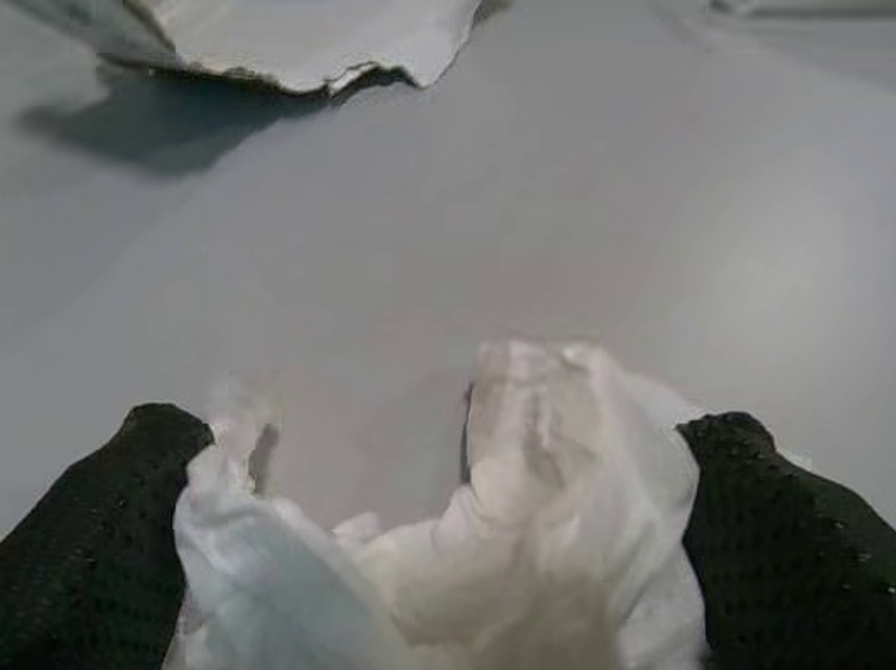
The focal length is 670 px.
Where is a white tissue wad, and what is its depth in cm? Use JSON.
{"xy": [456, 652], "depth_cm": 7.2}
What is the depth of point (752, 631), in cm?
7.2
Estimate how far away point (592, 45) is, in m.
0.183
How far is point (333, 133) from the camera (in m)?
0.171
